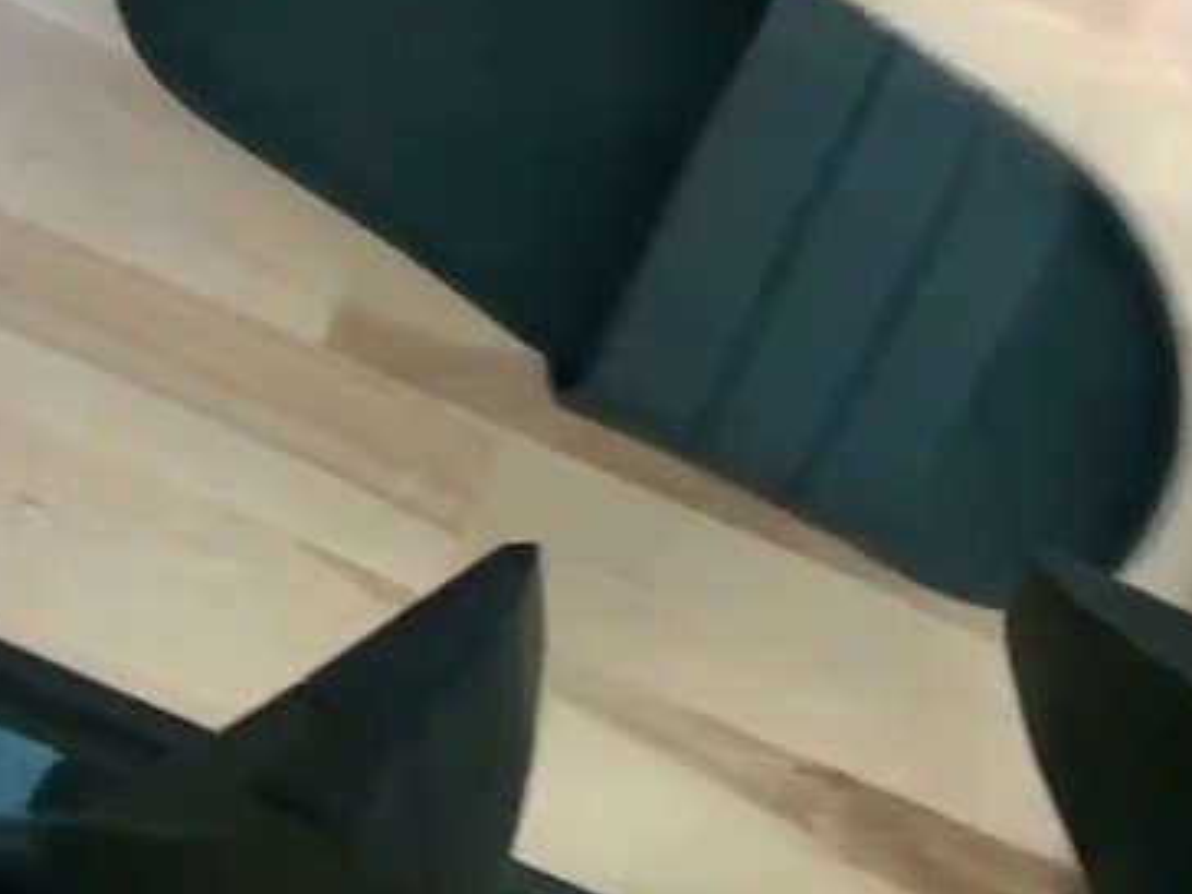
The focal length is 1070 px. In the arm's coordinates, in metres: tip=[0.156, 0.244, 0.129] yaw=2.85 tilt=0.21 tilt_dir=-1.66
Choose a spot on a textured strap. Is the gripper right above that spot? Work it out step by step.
Textured strap: at (856, 230)
Going straight down, the gripper lands at: (785, 446)
Gap right in the picture ≈ 0.012 m
Gap up in the picture ≈ 0.038 m
Picture right, in the arm's axes = (cos(yaw), sin(yaw)) = (cos(2.85), sin(2.85)) = (-0.958, 0.287)
Picture up, in the arm's axes = (-sin(yaw), cos(yaw)) = (-0.287, -0.958)
Move = gap right · picture right + gap up · picture up = 0.012 · (-0.958, 0.287) + 0.038 · (-0.287, -0.958) = (-0.022, -0.033) m
Target = tip + move = (0.156, 0.244) + (-0.022, -0.033) = (0.134, 0.211) m
Distance to move = √((-0.022)² + (-0.033)²) = 0.040 m
Lined up (within 0.02 m)? 0.040 ≥ 0.02, so no
